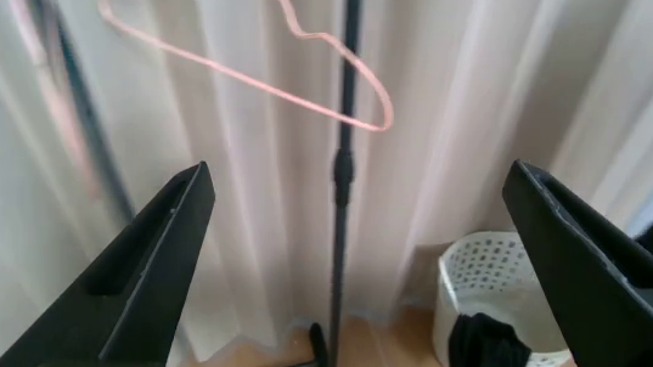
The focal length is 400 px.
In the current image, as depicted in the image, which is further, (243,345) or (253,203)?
(243,345)

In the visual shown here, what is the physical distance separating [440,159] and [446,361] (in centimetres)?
58.2

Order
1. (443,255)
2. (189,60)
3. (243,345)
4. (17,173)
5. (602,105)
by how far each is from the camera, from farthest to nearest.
(243,345) → (443,255) → (602,105) → (17,173) → (189,60)

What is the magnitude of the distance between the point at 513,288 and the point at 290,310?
0.699 meters

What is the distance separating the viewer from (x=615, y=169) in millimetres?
1019

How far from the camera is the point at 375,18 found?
692 mm

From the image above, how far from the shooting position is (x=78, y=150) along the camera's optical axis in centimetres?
65.2

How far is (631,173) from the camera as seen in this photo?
1.051m

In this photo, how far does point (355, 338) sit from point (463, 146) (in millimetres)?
683

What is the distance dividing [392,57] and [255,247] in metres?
0.490

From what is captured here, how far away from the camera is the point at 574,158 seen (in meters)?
0.968

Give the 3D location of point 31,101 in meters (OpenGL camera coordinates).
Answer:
(-0.449, 0.125, -0.612)

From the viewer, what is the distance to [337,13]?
1.988ft

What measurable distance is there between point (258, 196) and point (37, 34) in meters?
0.450

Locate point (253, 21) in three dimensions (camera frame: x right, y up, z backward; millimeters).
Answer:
(-115, 257, -637)

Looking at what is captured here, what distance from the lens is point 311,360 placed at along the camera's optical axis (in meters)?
1.165

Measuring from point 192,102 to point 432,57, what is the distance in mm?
423

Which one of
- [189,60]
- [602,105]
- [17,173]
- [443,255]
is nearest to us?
[189,60]

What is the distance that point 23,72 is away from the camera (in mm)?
570

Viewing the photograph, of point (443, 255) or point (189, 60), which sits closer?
point (189, 60)

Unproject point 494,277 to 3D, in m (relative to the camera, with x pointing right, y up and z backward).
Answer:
(0.529, -0.296, -1.242)

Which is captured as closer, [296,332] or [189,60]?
[189,60]

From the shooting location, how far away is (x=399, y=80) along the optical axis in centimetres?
75.6
